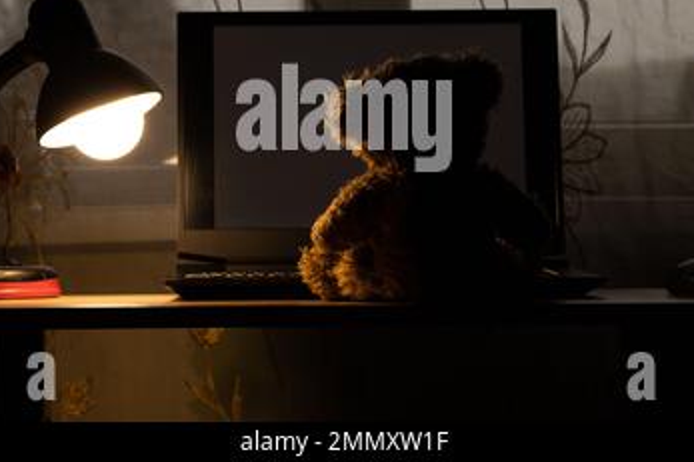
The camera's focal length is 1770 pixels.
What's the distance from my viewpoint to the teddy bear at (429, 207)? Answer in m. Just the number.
1.69
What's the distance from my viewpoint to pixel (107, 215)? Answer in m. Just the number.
2.09
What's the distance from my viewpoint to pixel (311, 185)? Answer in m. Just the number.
1.90
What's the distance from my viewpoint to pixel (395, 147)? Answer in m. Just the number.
1.72
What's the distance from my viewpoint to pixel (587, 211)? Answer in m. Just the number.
2.07
